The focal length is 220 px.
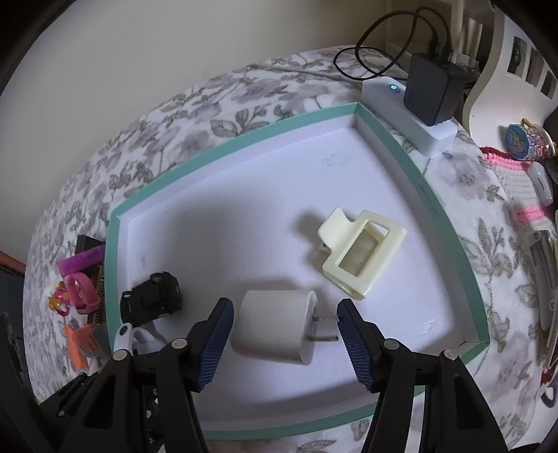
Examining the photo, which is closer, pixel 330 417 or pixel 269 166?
pixel 330 417

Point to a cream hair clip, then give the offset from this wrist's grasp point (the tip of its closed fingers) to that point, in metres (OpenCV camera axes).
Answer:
(361, 253), offset (0.054, -0.031, 0.016)

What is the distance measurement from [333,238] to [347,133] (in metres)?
0.13

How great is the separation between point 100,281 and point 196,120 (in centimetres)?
25.1

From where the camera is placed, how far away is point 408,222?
147 millimetres

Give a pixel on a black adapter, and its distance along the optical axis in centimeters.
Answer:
(431, 91), 11.1 centimeters

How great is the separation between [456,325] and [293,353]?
0.13m

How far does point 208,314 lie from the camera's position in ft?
0.51

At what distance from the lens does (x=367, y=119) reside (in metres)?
0.16

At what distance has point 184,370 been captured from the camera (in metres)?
0.06

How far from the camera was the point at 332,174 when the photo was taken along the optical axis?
17.4 cm

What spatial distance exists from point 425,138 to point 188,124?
299mm

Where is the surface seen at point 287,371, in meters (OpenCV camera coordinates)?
(0.003, 0.088, 0.131)

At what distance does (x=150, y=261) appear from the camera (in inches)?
7.28

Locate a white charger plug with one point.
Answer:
(276, 324)

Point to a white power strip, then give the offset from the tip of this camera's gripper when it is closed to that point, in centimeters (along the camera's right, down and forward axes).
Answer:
(406, 118), offset (12.0, -16.1, 2.8)

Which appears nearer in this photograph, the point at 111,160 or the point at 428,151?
the point at 428,151

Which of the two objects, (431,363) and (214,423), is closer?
(431,363)

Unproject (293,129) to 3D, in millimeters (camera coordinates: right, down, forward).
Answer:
(10, -109, 180)

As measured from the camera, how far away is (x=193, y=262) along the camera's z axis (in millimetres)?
174

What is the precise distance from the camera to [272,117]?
217mm
